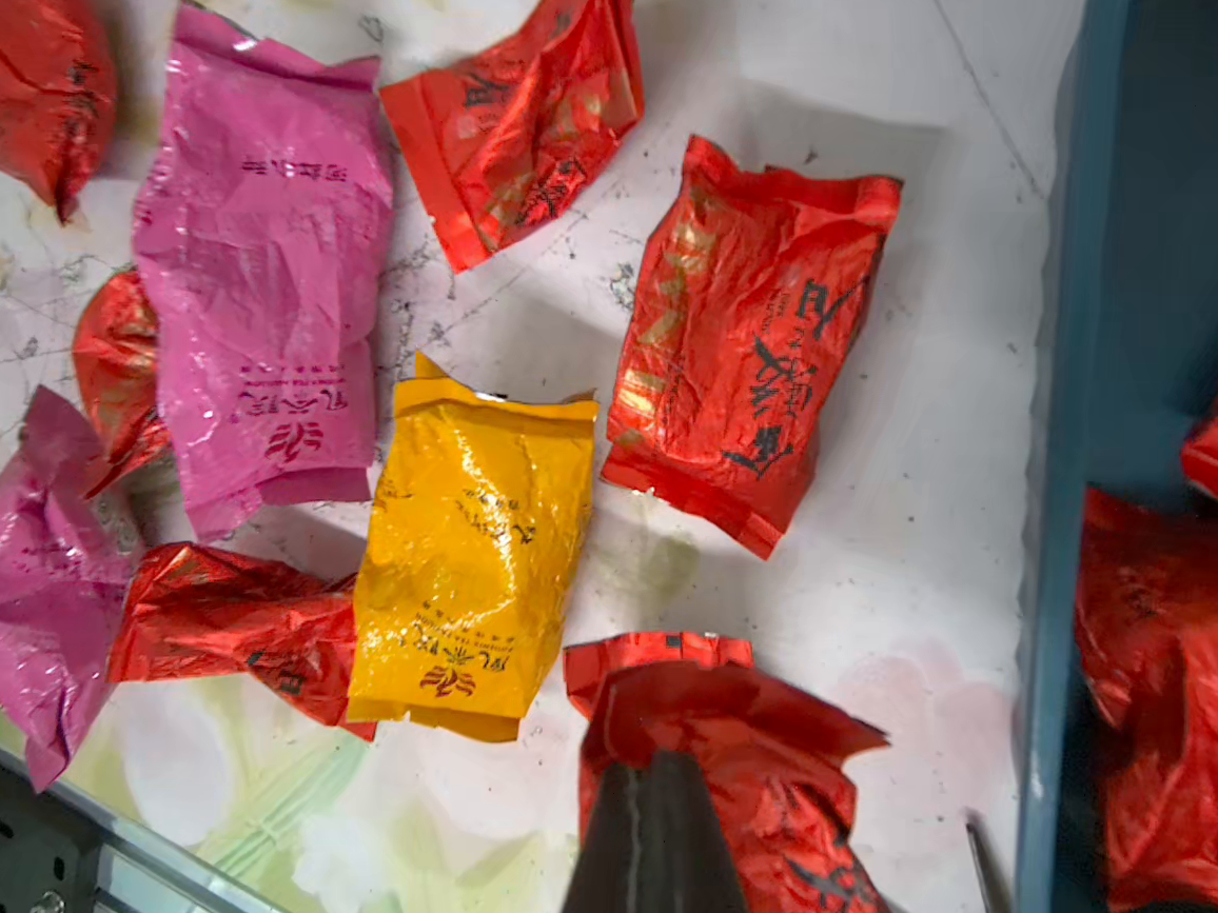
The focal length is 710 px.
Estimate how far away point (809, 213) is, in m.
0.172
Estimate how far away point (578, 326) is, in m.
0.220
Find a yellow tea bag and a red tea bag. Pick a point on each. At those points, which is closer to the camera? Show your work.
Yellow tea bag: pixel (479, 508), depth ≈ 19.3 cm
Red tea bag: pixel (23, 82), depth ≈ 22.6 cm
Comparison: 19.3 < 22.6
Closer to the camera: yellow tea bag
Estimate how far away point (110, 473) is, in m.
0.219
